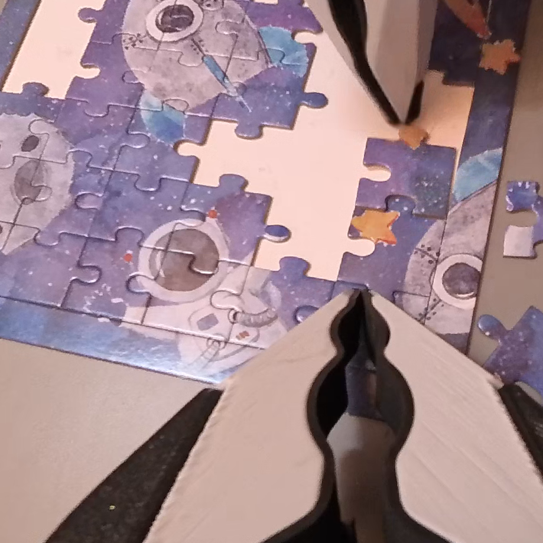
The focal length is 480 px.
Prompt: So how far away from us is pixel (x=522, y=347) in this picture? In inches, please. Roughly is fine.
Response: 5 in

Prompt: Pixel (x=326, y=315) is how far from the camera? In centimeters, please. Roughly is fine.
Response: 12 cm

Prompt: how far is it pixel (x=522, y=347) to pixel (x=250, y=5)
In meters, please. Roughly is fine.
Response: 0.17 m

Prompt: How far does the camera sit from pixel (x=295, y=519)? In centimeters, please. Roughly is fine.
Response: 7 cm

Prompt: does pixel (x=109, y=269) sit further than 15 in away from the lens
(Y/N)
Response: N

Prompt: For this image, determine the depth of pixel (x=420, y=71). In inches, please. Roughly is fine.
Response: 6 in

